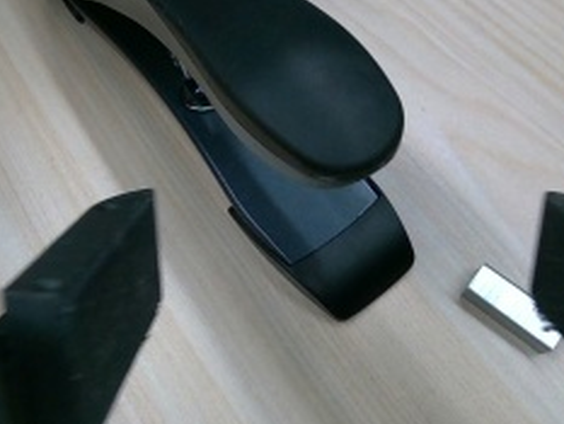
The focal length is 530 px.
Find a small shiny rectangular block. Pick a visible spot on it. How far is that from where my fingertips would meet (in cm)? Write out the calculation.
Where the fingertips would meet: pixel (340, 229), depth ≈ 11.2 cm
Small shiny rectangular block: pixel (511, 306), depth ≈ 18.2 cm
Forward = object depth - fingertip depth = 18.2 - 11.2 = 7.0 cm
Right of the fingertips ≈ 6.5 cm
Down from the fingertips ≈ 3.2 cm
Distance = sqrt(forward^2 + right^2 + down^2) = sqrt(7.0^2 + 6.5^2 + 3.2^2) = 10.1 cm
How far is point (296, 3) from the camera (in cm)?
13.0
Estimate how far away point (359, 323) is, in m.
0.19
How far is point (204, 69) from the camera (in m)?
0.13
